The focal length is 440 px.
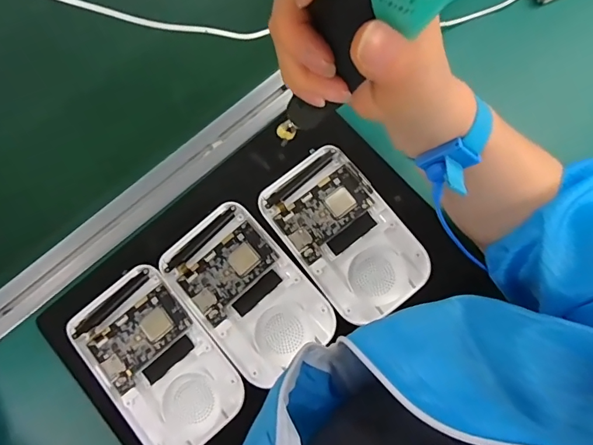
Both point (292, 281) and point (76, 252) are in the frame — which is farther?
point (76, 252)

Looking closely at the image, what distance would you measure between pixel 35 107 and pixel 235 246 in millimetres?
394

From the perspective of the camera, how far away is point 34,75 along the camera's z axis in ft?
1.96

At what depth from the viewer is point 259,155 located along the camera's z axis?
437 millimetres

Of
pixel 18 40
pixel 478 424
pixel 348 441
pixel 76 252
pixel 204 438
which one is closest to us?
pixel 478 424

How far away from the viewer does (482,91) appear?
623mm

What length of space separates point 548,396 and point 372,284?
0.18 meters

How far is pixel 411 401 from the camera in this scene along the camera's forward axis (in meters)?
0.24

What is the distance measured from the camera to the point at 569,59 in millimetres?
550

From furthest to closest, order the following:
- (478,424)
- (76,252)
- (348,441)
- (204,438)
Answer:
1. (76,252)
2. (204,438)
3. (348,441)
4. (478,424)

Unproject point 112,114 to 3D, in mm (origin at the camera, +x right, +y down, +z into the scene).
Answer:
(-270, -159, 649)

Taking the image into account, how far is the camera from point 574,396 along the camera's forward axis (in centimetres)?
22.0

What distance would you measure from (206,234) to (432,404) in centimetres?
24.6

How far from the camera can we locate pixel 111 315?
39.8cm

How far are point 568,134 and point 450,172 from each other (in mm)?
425

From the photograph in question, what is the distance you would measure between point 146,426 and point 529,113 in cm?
59.8

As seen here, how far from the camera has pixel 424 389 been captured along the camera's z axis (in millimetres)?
253

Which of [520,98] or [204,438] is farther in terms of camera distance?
[520,98]

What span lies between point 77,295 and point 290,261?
0.646 feet

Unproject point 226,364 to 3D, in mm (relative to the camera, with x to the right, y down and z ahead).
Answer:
(-60, 123, 382)

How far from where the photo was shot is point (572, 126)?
0.58 metres

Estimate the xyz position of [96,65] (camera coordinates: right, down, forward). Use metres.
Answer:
(-0.286, -0.225, 0.632)

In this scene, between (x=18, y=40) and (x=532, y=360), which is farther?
(x=18, y=40)
